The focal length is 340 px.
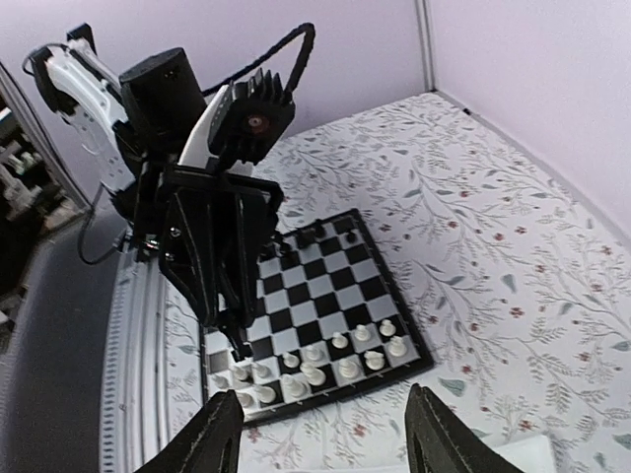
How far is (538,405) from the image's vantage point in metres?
0.277

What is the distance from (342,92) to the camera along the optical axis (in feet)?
2.666

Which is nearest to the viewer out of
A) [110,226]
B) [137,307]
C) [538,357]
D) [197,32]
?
[538,357]

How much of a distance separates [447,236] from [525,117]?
1.048 feet

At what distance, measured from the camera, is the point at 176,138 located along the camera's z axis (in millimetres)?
239

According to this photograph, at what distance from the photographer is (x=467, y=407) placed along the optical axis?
0.995 feet

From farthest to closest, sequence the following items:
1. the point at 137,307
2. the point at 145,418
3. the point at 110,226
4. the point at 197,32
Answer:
1. the point at 110,226
2. the point at 197,32
3. the point at 137,307
4. the point at 145,418

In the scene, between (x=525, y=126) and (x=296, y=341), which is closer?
(x=296, y=341)

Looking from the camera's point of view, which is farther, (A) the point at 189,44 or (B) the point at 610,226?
(A) the point at 189,44

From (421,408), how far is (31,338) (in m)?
0.828

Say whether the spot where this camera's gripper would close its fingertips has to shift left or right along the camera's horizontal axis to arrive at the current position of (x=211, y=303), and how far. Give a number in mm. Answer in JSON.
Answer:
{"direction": "left", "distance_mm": 53}

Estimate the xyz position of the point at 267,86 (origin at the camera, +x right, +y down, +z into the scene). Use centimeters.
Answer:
(-2.4, -7.1, 15.0)

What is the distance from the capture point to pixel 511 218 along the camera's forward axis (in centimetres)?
46.0

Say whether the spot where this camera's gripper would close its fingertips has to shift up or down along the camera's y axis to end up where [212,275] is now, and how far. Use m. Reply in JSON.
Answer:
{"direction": "up", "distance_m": 0.031}

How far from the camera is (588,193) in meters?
0.444

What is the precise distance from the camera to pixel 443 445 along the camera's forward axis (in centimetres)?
6.4

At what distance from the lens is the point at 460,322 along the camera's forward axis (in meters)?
0.375

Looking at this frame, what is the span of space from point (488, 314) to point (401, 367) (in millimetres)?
130

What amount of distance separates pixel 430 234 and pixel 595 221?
283 millimetres

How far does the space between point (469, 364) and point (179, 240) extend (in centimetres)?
32.8

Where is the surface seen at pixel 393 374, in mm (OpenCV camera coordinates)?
(84, 154, 340)

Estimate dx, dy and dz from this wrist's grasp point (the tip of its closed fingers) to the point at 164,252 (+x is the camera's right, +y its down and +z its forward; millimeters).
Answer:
(-97, -41, 102)

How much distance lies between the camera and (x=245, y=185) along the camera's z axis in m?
0.221

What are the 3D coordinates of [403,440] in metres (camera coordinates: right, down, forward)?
(0.091, 0.217, 0.299)

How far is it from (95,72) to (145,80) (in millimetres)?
183

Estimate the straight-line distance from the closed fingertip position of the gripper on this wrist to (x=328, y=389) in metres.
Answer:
0.279

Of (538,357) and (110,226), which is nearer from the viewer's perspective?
(538,357)
